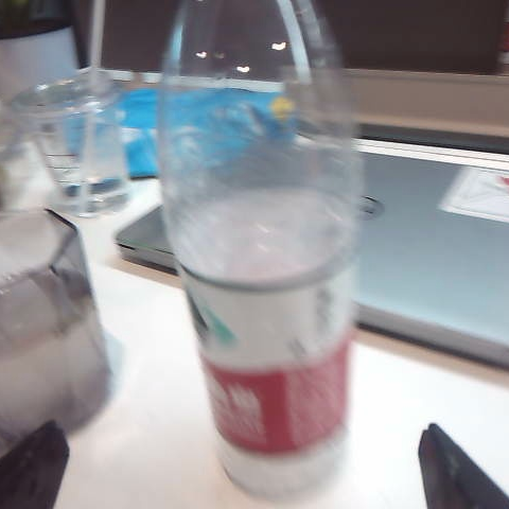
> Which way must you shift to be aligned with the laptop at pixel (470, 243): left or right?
Hmm, right.
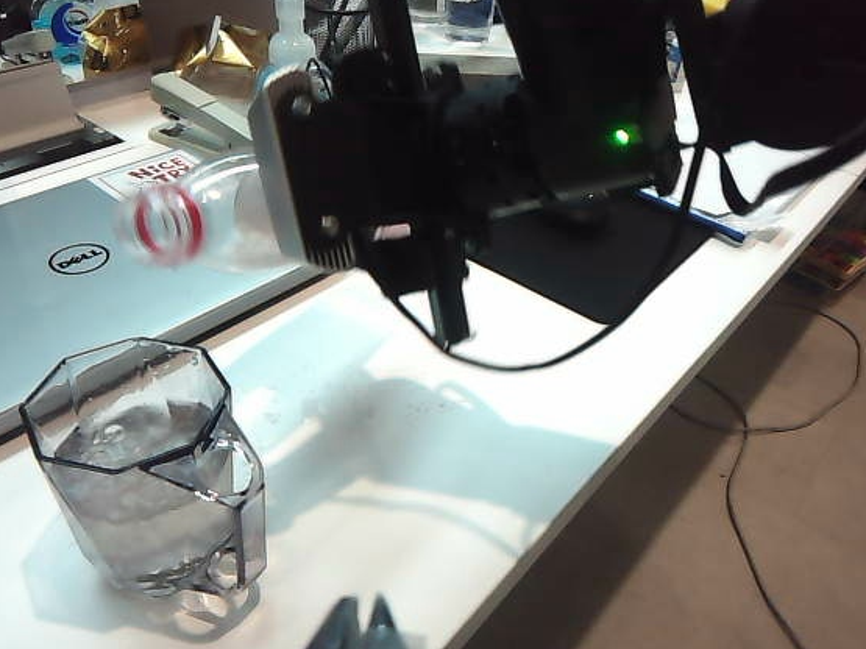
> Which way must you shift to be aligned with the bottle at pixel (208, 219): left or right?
Hmm, left.
